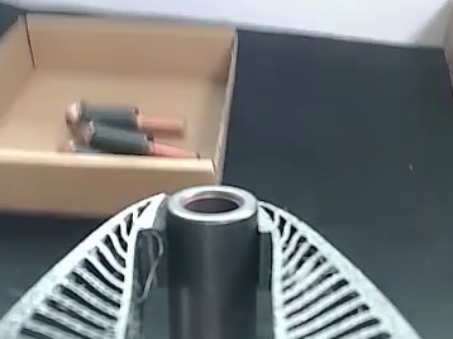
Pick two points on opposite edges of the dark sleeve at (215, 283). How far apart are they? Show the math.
True span ≈ 2.0 cm
Edge pixels: (167, 283), (258, 283)
Apparent span = 258 - 167 = 91 px
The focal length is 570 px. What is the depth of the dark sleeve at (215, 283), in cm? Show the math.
Depth = focal length · true span / apparent span = 570 · 2.0 / 91 = 12.5 cm
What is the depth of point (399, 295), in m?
0.284
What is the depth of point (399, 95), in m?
0.429
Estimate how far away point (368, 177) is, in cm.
35.5
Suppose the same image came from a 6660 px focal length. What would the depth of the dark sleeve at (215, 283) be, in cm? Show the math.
Depth = focal length · true span / apparent span = 6660 · 2.0 / 91 = 146.4 cm
